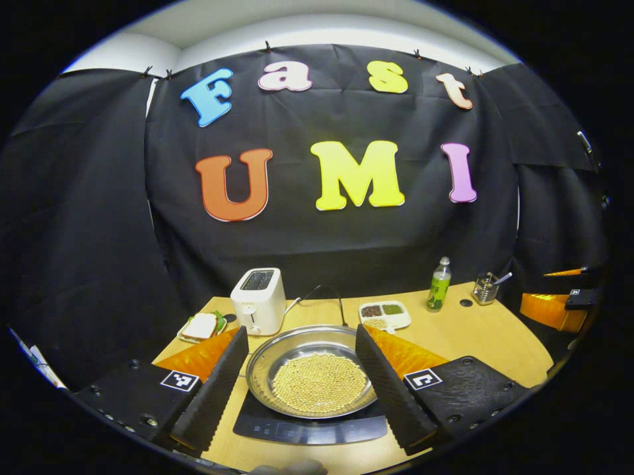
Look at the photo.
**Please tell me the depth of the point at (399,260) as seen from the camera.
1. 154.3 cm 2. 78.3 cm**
2. 78.3 cm

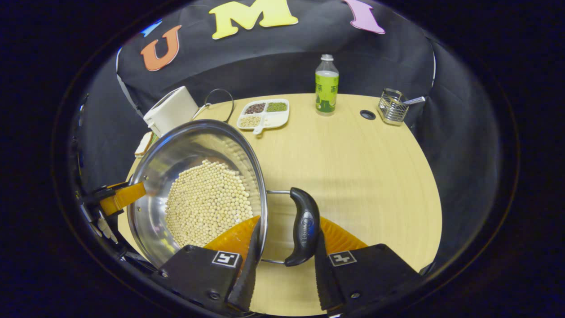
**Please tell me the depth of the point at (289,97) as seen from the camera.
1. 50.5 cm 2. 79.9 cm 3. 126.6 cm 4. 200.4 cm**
1. 50.5 cm

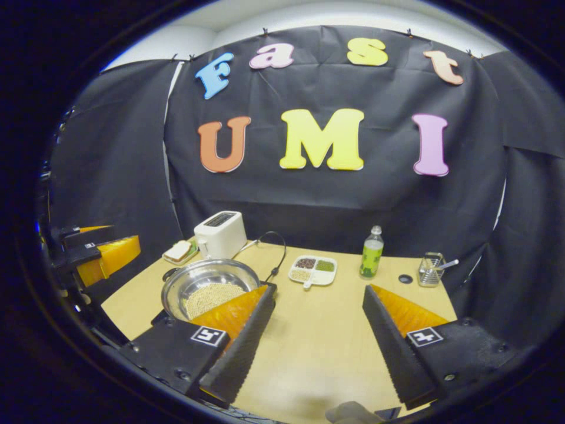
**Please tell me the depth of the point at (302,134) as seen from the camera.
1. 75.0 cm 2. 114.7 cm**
1. 75.0 cm

